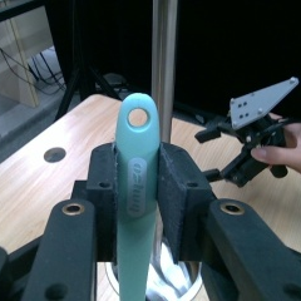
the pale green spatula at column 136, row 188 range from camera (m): 0.113
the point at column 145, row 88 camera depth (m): 1.715
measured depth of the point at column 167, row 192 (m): 0.094
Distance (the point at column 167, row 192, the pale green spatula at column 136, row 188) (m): 0.022
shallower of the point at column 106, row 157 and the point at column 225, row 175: point at column 106, row 157
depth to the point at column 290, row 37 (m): 1.136
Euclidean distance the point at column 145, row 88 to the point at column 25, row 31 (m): 0.789
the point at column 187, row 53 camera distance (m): 1.401
